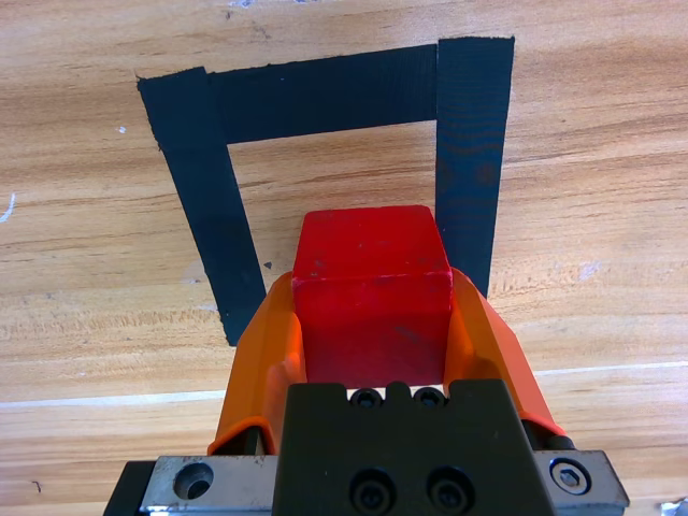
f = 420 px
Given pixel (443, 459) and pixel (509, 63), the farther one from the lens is pixel (509, 63).
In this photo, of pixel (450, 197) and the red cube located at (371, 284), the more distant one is pixel (450, 197).
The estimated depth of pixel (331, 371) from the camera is 12.0 centimetres.
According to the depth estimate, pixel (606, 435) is 20.5 centimetres from the camera.
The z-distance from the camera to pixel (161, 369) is 18.2 centimetres.
